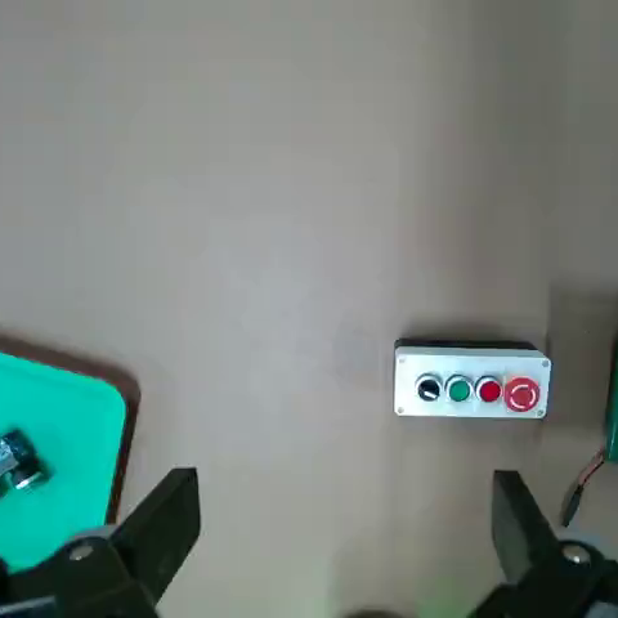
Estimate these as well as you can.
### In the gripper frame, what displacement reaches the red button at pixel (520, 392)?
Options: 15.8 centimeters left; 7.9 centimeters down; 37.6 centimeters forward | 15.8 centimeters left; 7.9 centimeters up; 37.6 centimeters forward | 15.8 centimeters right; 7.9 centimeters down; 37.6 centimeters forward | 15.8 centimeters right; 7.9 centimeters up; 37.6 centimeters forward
15.8 centimeters right; 7.9 centimeters down; 37.6 centimeters forward

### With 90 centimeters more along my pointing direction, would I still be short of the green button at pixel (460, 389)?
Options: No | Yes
No

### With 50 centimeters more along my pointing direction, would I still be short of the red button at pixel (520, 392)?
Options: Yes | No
No

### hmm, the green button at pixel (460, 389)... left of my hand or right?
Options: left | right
right

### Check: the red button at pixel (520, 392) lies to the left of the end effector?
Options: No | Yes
No

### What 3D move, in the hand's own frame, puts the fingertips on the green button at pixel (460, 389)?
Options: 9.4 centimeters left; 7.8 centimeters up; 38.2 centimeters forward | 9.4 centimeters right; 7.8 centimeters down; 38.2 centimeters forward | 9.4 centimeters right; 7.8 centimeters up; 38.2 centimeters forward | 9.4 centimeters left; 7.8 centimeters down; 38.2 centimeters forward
9.4 centimeters right; 7.8 centimeters down; 38.2 centimeters forward

